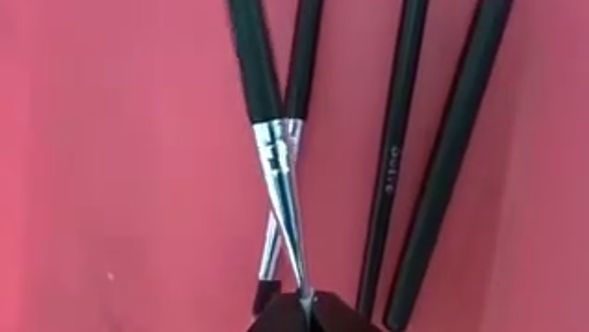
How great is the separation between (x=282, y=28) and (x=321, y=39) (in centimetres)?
1.0

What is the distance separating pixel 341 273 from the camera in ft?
0.504

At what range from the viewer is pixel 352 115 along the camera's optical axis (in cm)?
15.3

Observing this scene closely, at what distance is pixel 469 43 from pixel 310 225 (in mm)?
58

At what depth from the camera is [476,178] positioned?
152 mm

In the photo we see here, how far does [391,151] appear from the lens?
14.9cm

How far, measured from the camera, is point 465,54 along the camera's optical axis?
148 millimetres

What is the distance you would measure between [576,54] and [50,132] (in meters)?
0.134

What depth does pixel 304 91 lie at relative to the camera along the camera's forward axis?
0.495ft

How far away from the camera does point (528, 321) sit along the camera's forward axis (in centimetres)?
15.3

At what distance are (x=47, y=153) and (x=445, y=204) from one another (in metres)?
0.104

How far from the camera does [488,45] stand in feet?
0.479

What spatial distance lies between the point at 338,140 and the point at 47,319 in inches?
3.67

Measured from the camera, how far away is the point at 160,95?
6.15 inches

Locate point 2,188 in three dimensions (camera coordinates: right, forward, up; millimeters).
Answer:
(-80, 159, -6)

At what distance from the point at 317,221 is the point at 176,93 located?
4.9 cm

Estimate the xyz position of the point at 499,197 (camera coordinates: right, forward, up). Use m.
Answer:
(0.050, 0.151, -0.008)

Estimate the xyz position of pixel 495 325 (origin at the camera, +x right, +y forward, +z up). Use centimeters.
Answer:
(5.1, 15.1, -4.0)
